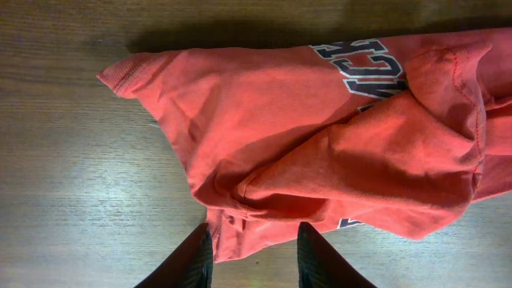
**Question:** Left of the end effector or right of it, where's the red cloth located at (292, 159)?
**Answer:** right

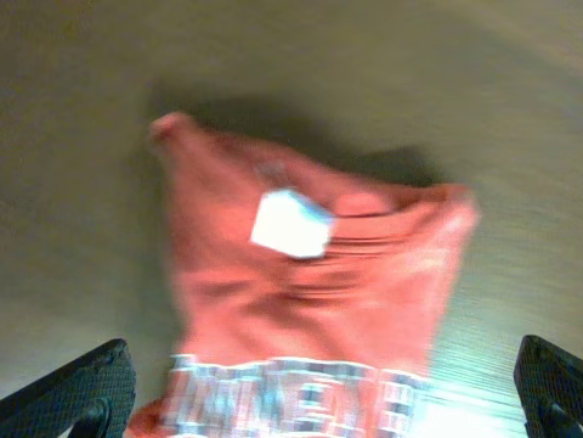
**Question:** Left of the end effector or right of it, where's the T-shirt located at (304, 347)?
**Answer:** left

